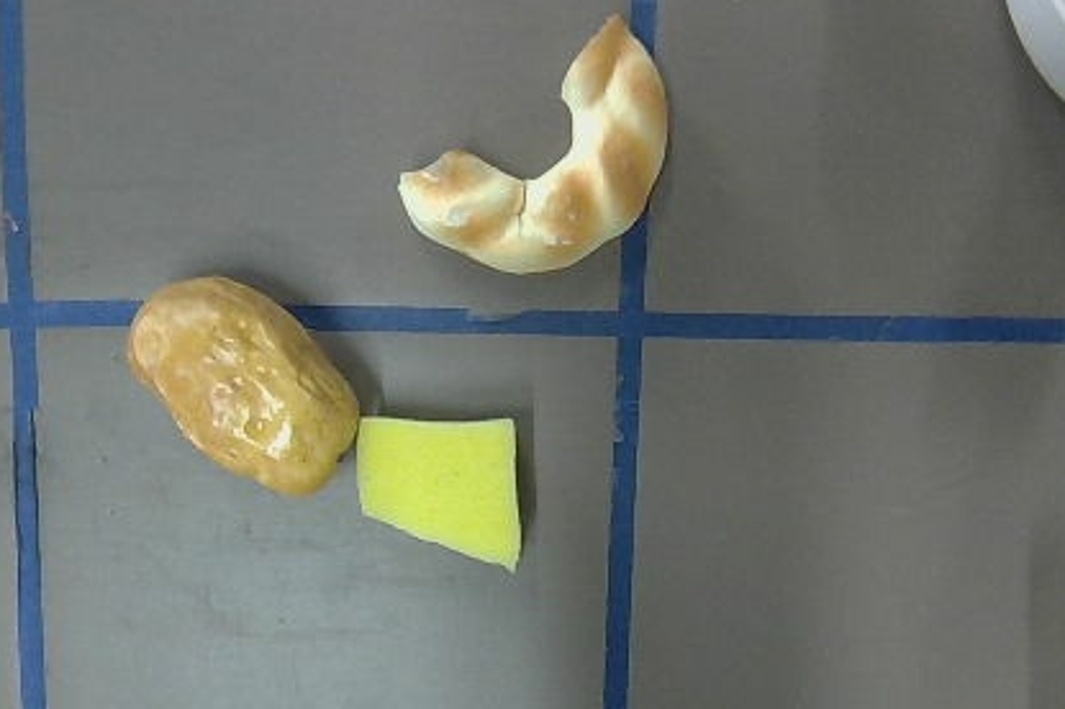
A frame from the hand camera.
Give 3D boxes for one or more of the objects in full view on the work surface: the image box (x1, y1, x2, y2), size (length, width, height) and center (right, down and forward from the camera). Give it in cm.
1. curved croissant: [400, 15, 667, 272]; [10.4, 6.2, 2.3]; [0.9, -6.7, 45.7] cm

